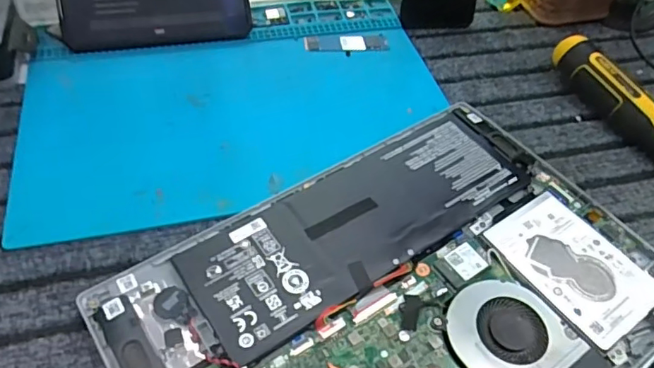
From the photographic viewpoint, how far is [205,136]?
1.369 ft

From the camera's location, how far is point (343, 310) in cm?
31.6

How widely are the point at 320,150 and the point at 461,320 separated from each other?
0.170 m

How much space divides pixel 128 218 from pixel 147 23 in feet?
0.648

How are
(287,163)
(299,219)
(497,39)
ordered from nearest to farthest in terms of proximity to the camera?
(299,219), (287,163), (497,39)

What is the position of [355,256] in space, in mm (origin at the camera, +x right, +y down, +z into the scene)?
(18, 46, 339)

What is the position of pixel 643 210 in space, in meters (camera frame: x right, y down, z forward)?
(0.240, 0.020, 0.405)

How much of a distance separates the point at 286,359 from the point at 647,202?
305mm

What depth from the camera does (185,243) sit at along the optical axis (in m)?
0.342

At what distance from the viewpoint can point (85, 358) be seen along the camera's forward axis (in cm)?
30.3

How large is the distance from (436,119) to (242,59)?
182mm

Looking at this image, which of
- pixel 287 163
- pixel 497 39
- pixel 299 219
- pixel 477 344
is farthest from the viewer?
pixel 497 39

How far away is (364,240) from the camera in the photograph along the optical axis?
0.348 meters

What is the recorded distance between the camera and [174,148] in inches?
16.04

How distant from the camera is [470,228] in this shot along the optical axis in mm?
363

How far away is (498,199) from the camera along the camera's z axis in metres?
0.381

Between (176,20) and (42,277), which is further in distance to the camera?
(176,20)

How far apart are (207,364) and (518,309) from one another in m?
0.187

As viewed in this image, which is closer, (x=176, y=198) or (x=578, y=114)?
(x=176, y=198)

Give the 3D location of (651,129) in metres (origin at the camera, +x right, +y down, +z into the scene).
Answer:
(0.261, -0.044, 0.429)

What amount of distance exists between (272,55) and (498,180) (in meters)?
0.232

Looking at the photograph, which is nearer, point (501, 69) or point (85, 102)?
point (85, 102)

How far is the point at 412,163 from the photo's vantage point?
1.287 feet
